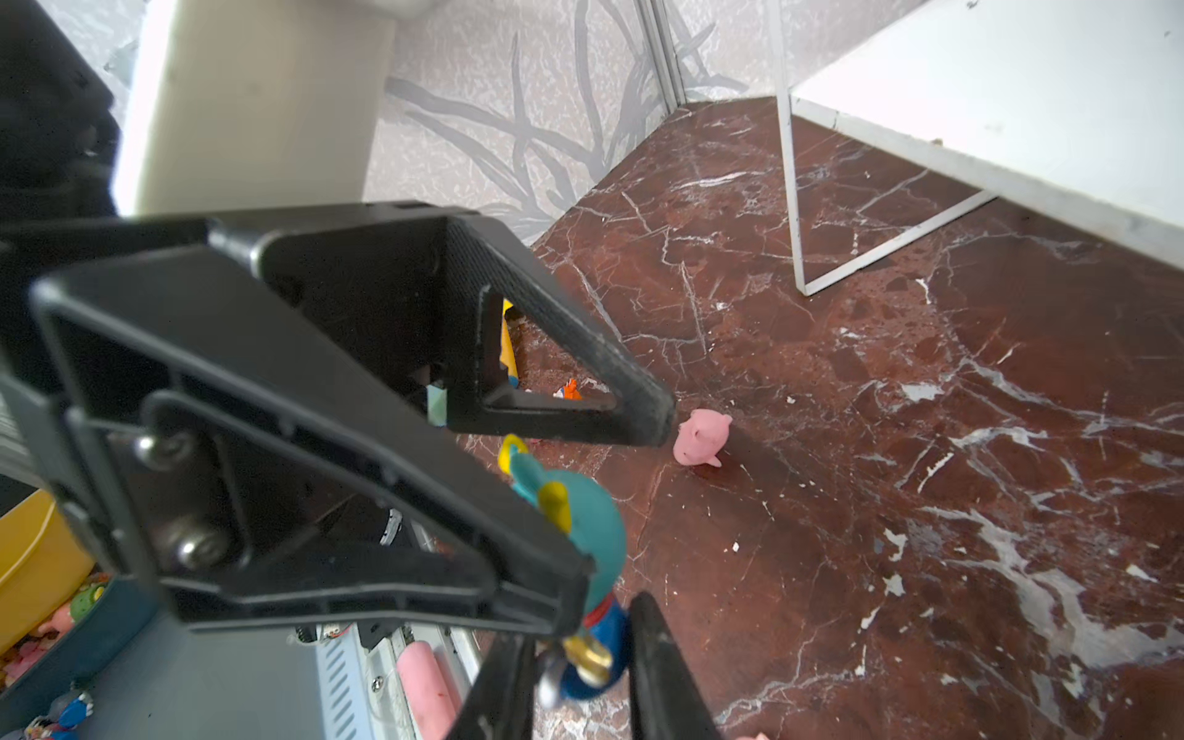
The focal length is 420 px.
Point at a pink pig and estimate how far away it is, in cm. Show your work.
Position in the image: (700, 440)
Edge pixels: (695, 464), (708, 409)
Span in pixels = sqrt((708 - 695)^2 + (464 - 409)^2) = 57 px
Actual span ≈ 3.9 cm
Distance = focal length * actual span / span in pixels = 420 * 3.9 / 57 = 28.7 cm
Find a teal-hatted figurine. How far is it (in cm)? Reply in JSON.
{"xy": [606, 620], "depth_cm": 7.8}
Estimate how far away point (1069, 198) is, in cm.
14.1
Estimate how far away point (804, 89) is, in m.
0.257
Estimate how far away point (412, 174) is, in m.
0.612
